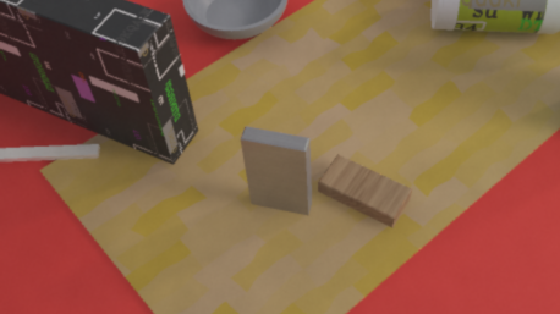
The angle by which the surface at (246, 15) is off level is 0 deg.
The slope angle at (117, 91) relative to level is 90 deg.
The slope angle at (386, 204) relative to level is 0 deg.
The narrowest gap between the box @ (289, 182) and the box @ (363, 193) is 1 cm.
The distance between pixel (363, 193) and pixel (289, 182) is 5 cm.
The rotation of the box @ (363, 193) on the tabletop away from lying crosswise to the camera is 32 deg.
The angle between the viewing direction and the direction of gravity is 36 deg.
